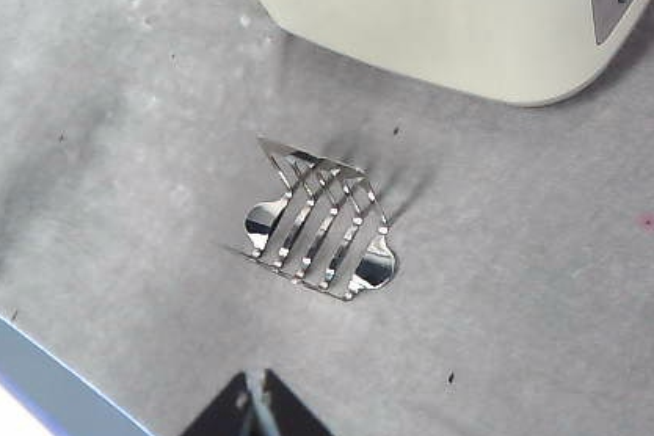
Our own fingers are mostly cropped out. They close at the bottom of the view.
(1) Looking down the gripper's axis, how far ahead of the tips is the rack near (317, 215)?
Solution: 13.5 in
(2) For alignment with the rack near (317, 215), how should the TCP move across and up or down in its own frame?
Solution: right: 1.6 in, down: 2.9 in
